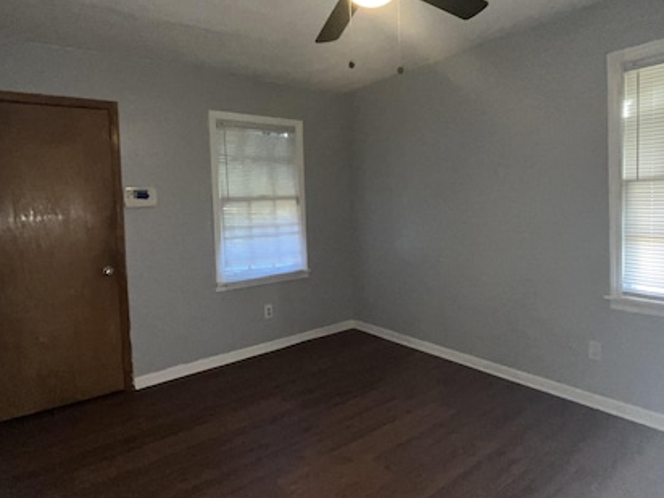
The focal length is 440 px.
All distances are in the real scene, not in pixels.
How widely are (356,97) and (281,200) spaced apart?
4.22 ft

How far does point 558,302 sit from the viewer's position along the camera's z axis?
2982 millimetres

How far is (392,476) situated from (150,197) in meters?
2.43

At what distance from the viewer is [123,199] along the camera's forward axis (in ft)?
10.2

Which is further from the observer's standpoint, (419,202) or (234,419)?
(419,202)

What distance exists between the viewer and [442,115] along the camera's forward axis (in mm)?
3480

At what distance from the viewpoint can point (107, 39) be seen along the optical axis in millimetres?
2737

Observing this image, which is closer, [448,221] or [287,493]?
[287,493]

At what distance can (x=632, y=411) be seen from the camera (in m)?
2.71

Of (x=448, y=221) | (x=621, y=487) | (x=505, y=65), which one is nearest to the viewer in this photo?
(x=621, y=487)

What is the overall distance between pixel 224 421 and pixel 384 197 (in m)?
2.35

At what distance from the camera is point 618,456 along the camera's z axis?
7.72ft

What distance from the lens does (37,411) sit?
2.94 m

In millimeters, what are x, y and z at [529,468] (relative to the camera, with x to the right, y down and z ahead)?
(969, 1071, 2278)

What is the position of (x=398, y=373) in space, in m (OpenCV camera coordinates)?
(0.50, 0.93, 3.45)

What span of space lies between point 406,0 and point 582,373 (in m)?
2.52

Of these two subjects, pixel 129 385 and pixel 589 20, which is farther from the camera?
pixel 129 385

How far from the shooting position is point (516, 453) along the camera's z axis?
2.40 meters

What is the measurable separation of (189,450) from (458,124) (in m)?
2.86

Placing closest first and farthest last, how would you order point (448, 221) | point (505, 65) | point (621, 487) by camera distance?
1. point (621, 487)
2. point (505, 65)
3. point (448, 221)

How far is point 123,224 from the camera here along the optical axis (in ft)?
10.3

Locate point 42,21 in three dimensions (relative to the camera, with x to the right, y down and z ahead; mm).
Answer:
(-1683, -1325, 2431)

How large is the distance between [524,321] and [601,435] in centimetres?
83
